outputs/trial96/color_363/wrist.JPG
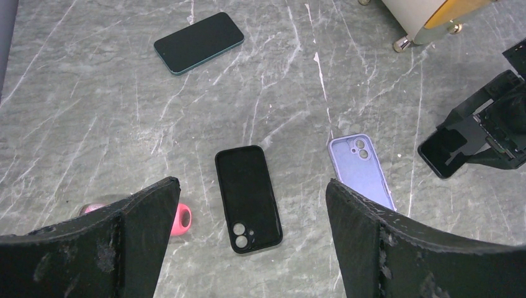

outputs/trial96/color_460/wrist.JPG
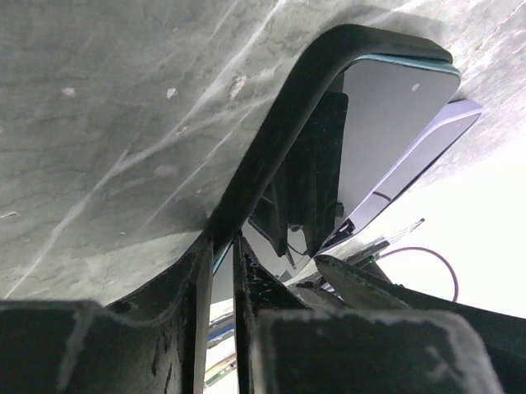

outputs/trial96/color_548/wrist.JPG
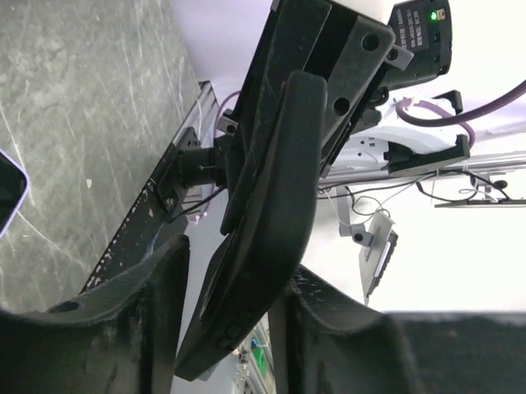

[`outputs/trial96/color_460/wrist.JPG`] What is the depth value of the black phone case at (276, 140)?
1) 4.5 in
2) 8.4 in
1

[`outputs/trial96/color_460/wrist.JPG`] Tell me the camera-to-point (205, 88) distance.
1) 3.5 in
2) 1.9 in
1

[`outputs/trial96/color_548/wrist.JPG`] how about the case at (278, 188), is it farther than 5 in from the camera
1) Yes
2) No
2

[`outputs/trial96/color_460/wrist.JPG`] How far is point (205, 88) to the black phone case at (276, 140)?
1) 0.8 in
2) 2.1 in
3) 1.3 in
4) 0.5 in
3

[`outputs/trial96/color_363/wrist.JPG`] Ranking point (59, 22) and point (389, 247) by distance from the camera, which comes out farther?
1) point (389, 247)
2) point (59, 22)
2

